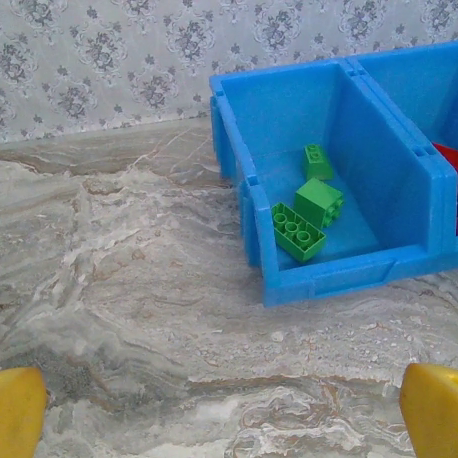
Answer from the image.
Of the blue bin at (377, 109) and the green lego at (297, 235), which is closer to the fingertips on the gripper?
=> The green lego
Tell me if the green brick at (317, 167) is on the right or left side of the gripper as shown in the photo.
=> Right
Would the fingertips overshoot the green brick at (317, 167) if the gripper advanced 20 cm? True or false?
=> False
